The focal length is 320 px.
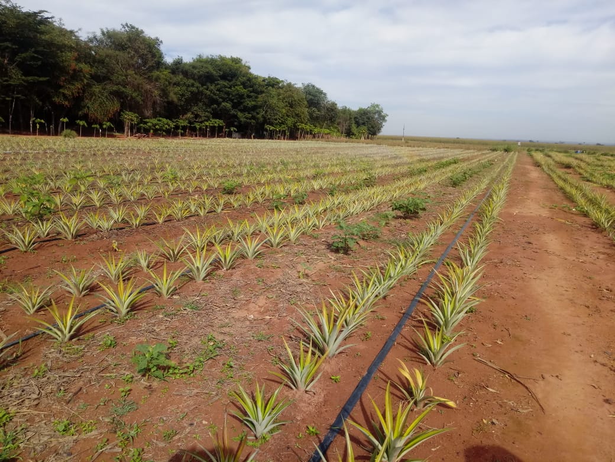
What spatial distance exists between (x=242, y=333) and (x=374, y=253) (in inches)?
111

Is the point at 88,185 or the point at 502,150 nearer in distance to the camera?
the point at 88,185

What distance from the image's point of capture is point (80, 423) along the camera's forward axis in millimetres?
2023

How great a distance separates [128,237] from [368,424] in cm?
472

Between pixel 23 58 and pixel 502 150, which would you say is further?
pixel 502 150

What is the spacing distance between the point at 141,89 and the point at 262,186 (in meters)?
32.8

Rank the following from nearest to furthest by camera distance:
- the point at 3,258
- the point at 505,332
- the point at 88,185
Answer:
the point at 505,332 < the point at 3,258 < the point at 88,185

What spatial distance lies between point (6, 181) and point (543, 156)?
145ft

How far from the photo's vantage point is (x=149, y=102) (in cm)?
3588

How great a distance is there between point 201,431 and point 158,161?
14.3 meters

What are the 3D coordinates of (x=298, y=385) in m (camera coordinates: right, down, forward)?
(-0.07, 1.16, 2.41)

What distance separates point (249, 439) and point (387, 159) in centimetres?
2267

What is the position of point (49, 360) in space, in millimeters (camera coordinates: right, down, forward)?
(-2030, 1016, 2512)

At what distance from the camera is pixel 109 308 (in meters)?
3.15

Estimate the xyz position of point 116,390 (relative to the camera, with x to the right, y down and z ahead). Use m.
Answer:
(-1.37, 1.14, 2.29)

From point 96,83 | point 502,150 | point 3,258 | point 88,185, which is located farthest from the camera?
point 502,150

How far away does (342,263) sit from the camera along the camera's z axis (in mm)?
4758

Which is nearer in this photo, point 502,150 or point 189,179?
point 189,179

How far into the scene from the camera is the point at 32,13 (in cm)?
2603

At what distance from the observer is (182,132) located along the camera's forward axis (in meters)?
42.3

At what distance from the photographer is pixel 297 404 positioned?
2299mm

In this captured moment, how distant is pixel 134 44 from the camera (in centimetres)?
3888

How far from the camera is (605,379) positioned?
265 centimetres
